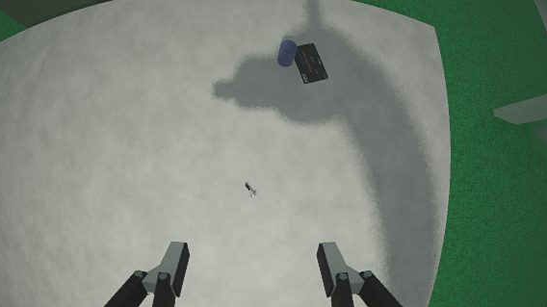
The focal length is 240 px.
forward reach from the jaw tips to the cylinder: 34 cm
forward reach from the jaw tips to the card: 39 cm
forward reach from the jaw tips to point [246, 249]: 21 cm
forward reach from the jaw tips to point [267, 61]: 39 cm
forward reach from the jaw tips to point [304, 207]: 25 cm
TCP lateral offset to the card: right: 11 cm
